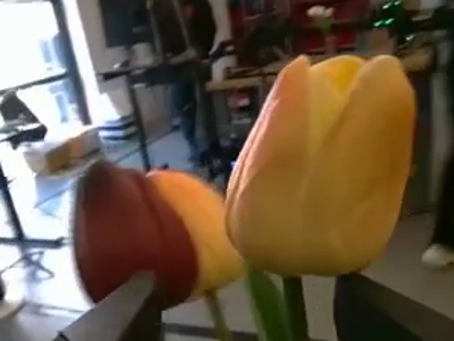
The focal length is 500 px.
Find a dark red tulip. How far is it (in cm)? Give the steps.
Pixel: (133, 239)
Endpoints: (73, 235), (189, 235)
Apparent size = 189 − 73 = 116 px
Physical size ≈ 3.2 cm
Distance = focal length × physical size ÷ apparent size = 500 × 3.2 ÷ 116 = 13.8 cm
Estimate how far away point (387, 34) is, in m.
2.979
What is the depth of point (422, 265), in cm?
231.9
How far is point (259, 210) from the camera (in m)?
0.091
